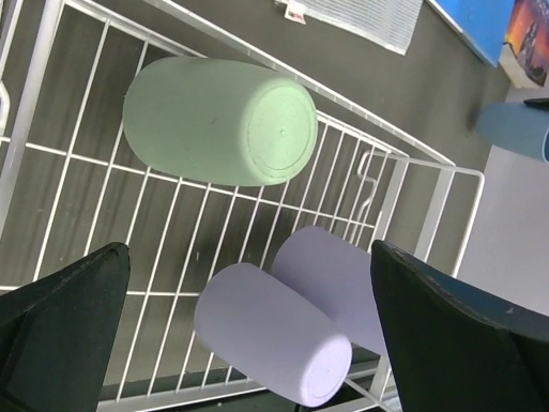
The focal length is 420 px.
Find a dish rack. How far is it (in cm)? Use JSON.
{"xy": [186, 228], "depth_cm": 36.4}
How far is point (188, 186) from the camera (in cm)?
35.6
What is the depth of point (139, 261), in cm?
34.3
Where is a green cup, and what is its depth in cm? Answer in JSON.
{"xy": [210, 121], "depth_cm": 19.9}
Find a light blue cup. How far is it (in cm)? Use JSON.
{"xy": [519, 127], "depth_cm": 57.8}
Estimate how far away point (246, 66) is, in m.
0.211
